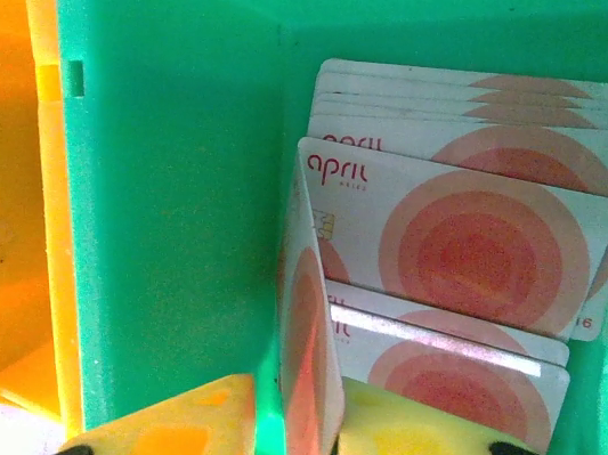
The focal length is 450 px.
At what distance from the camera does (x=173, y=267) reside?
110 mm

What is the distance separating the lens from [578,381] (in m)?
0.124

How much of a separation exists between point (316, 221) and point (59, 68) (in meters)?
0.084

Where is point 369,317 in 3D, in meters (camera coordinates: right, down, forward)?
(0.020, 0.029, 0.143)

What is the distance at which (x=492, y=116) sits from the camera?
11.9cm

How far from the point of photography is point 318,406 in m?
0.087

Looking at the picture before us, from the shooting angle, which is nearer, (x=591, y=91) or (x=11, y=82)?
(x=591, y=91)

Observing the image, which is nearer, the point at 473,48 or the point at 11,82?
the point at 473,48

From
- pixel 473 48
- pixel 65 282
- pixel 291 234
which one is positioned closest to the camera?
pixel 65 282

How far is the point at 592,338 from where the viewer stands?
0.392 ft

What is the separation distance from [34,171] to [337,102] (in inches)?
5.58

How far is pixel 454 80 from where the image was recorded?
0.403ft

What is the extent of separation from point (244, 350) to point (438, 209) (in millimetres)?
76

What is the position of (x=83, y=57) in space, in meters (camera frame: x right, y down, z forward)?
(-0.042, -0.032, 0.082)

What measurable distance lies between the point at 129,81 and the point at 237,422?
68mm

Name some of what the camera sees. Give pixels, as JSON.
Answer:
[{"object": "upright credit card", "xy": [309, 341]}]

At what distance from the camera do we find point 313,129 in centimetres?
14.0

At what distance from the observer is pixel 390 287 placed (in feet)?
0.455
